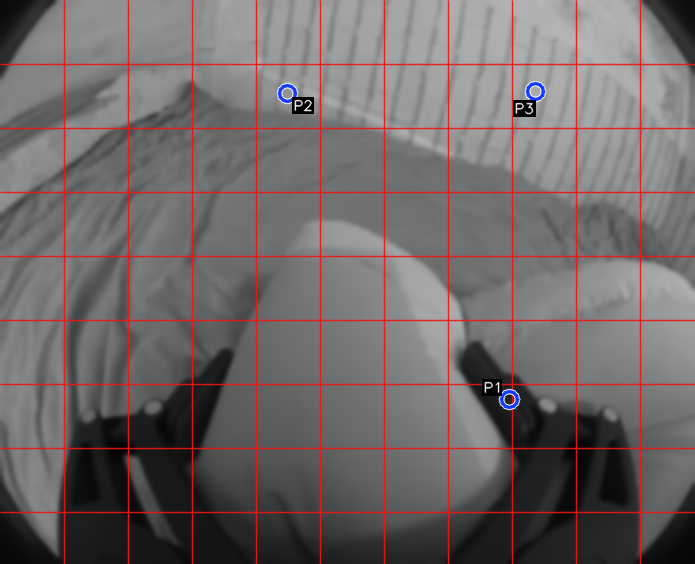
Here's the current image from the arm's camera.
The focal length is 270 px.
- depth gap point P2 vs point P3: 29 centimetres
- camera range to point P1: 7 centimetres
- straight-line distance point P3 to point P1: 100 centimetres
